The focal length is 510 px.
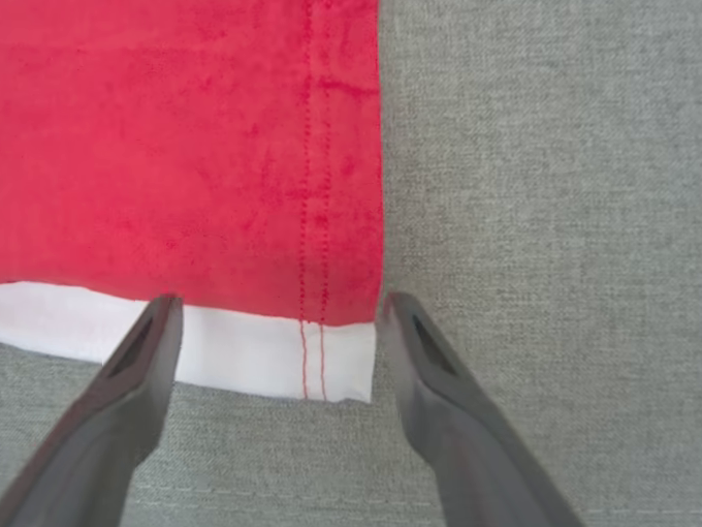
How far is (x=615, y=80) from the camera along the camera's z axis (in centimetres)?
12.5

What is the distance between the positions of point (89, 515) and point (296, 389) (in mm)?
73

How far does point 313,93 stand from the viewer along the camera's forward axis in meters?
0.124

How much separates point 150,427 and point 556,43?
12.4cm

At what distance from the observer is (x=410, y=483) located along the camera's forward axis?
137 millimetres

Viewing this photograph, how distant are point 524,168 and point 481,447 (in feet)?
0.246

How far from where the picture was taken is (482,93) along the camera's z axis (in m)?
0.127

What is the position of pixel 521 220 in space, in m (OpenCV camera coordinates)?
(0.040, -0.010, 0.126)

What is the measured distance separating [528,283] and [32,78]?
0.140 meters

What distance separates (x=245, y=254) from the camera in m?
0.123

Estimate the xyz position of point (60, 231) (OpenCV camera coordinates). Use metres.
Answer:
(-0.077, -0.008, 0.126)

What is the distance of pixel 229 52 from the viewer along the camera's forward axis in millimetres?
125

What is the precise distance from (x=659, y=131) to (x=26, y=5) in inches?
6.56

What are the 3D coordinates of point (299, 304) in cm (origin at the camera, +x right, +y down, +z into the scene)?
(-1.3, 1.0, 12.5)

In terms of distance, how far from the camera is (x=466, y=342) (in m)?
0.127

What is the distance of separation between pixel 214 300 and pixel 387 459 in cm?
6.2

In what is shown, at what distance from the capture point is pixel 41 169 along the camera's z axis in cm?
12.6

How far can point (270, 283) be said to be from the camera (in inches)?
4.88
